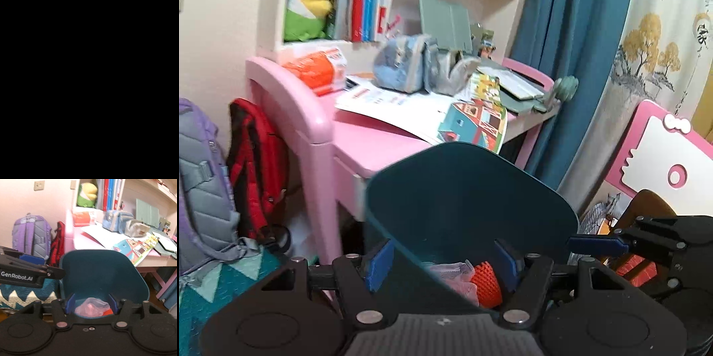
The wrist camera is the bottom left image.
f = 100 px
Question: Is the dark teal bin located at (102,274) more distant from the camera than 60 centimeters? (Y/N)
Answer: N.

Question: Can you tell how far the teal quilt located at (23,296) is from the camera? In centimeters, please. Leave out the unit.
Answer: 53.4

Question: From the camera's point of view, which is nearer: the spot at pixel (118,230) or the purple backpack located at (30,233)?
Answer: spot at pixel (118,230)

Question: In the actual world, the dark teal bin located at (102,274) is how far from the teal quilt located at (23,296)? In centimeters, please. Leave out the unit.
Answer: 51.5

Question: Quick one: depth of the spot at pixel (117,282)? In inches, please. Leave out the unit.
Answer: 15.2

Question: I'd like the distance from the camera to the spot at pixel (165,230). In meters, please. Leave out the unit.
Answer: 0.842

